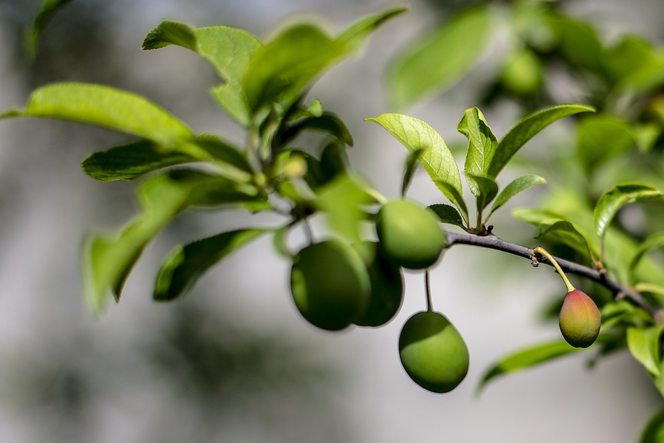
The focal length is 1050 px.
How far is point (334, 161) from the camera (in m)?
0.251
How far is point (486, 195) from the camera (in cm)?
25.0
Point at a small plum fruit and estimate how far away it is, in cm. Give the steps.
Location: (329, 284)
Edge pixels: (318, 242), (342, 328)
Apparent size = √((342 - 318)² + (328 - 242)²) = 89 px
Actual size ≈ 1.9 cm
Distance from the camera = focal length · actual size / apparent size = 1050 · 1.9 / 89 = 22.4 cm
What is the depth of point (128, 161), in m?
0.235
